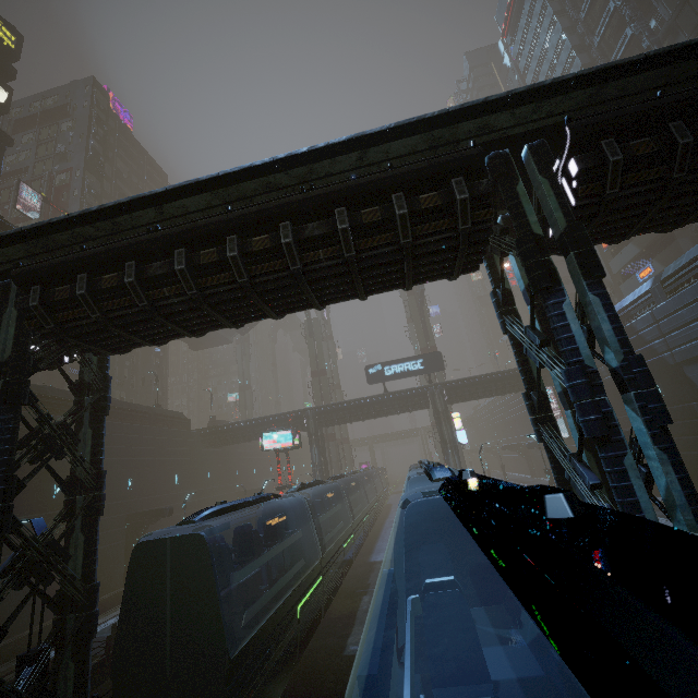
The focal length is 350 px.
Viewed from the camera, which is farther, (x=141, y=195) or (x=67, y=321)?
(x=67, y=321)

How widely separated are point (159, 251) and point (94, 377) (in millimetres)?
5438

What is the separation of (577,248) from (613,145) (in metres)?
2.27

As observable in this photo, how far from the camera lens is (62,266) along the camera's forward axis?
8.84 m

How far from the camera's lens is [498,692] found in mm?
3619

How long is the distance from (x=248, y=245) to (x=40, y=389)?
2416cm

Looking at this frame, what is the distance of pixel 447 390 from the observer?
3584 centimetres

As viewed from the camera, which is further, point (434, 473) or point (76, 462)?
point (76, 462)

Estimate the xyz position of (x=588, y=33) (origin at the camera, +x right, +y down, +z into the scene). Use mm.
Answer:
(25701, -33898, 37469)

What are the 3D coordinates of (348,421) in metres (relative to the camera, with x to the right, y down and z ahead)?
(-0.06, 7.72, 37.16)

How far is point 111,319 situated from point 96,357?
3.48 metres

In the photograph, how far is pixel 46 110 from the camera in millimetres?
48156

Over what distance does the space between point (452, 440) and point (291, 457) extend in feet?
133

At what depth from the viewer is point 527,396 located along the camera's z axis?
9055mm

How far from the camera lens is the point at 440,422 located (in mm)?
35344

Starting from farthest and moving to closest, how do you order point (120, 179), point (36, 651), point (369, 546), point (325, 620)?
point (120, 179) > point (369, 546) > point (325, 620) > point (36, 651)

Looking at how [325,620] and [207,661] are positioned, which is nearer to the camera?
[207,661]

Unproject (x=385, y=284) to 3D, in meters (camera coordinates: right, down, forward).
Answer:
(1.00, -1.78, 9.57)

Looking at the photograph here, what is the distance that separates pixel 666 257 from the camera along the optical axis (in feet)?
105

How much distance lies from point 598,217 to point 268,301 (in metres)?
8.25

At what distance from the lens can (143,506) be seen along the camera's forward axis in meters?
28.9

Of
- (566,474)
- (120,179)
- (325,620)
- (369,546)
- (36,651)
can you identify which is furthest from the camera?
(120,179)

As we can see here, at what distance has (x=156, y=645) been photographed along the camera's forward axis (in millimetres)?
7754
